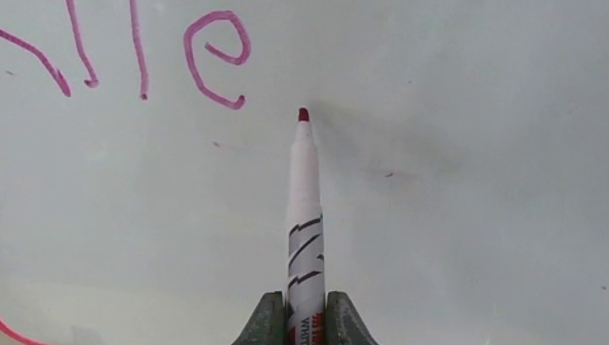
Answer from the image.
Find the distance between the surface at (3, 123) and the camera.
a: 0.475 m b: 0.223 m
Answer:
b: 0.223 m
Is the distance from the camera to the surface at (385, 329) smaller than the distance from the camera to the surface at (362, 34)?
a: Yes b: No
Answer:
b: No
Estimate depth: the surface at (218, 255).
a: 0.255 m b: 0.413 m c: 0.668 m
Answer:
a: 0.255 m
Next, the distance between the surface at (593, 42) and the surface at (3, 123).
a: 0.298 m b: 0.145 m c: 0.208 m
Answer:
c: 0.208 m
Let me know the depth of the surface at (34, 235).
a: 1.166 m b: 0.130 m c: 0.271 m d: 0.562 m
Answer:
c: 0.271 m
